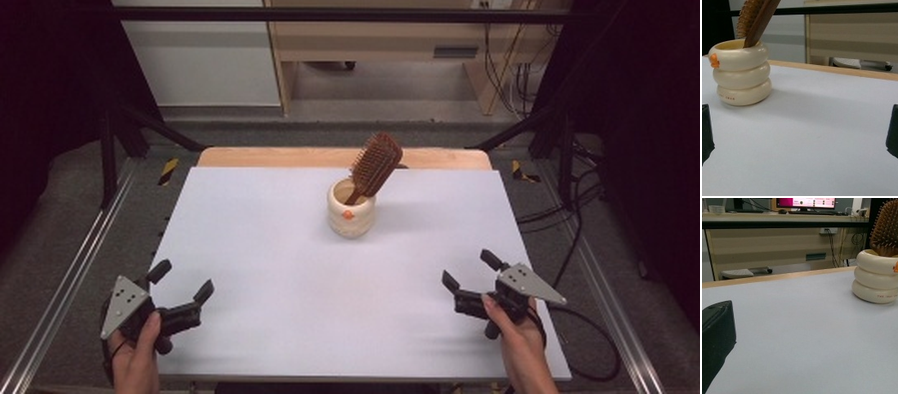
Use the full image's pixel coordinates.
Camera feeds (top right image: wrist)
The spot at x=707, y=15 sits 136.7 cm from the camera.
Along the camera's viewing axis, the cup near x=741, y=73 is 29.0 cm out.
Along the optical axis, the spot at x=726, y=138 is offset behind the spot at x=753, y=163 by 3.7 cm.
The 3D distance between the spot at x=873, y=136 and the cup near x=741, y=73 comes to 21.3 cm.
